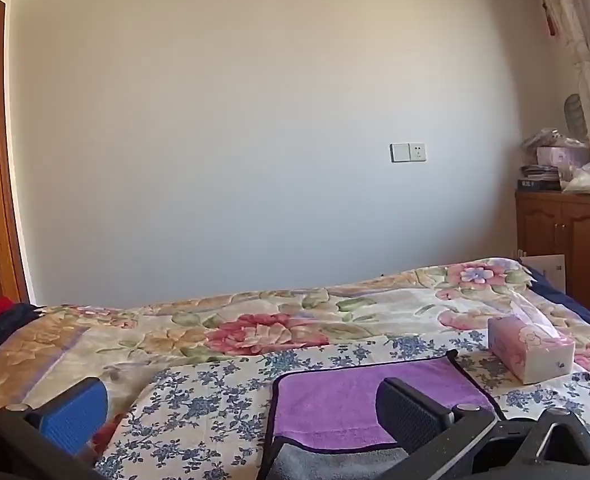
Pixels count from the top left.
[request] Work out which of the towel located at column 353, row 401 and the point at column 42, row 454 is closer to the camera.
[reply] The point at column 42, row 454.
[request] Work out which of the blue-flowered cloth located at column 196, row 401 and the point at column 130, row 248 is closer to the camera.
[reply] The blue-flowered cloth located at column 196, row 401.
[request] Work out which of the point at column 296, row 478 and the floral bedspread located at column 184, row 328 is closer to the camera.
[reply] The point at column 296, row 478.
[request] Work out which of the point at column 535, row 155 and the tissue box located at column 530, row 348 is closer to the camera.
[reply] The tissue box located at column 530, row 348.
